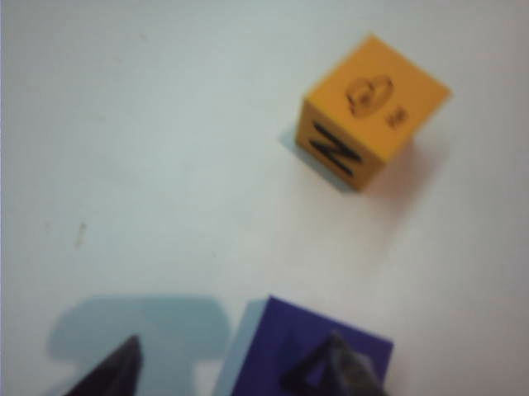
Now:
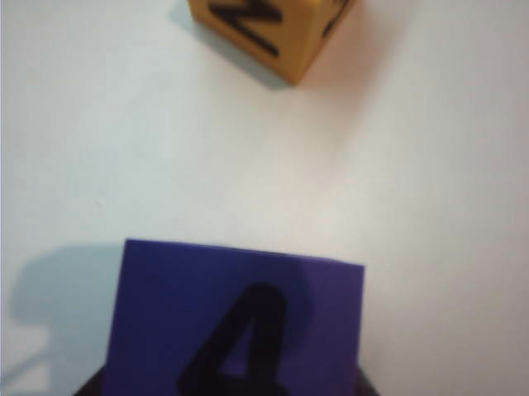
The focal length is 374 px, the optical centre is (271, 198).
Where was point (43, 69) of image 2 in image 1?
[192, 165]
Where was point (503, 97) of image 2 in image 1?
[512, 218]
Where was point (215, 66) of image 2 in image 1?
[305, 174]
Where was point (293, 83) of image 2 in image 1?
[359, 191]
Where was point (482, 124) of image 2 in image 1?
[494, 236]
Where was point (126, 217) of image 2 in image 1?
[234, 272]
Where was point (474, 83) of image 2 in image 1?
[490, 205]
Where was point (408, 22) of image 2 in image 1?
[444, 157]
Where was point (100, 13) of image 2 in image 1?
[233, 132]
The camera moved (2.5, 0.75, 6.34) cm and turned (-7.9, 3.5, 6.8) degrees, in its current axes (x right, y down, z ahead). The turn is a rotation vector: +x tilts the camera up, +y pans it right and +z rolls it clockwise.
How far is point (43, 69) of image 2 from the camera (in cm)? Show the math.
In image 1: (192, 165)
Lens distortion: small
Corrected for the turn = (192, 165) rotated by (7.9, -3.5, -6.8) degrees = (159, 123)
Parallax in x = 159 - 43 = 116 px
Pixels from centre = 159 - 271 = -112 px
Depth = (focal length * move right - pixels from centre * move ahead) / parallax = (374 * 2.5 - (-112) * 6.34) / 116 = (935 - (-710.08)) / 116 = 1645.08 / 116 = 14.2 cm
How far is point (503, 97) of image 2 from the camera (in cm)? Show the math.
In image 1: (512, 218)
Lens distortion: small
Corrected for the turn = (512, 218) rotated by (7.9, -3.5, -6.8) degrees = (480, 140)
Parallax in y = 140 - 97 = 43 px
Pixels from centre = 140 - 198 = -58 px
Depth = (focal length * move down - pixels from centre * move ahead) / parallax = (374 * 0.75 - (-58) * 6.34) / 43 = (280.5 - (-367.72)) / 43 = 648.22 / 43 = 15.1 cm
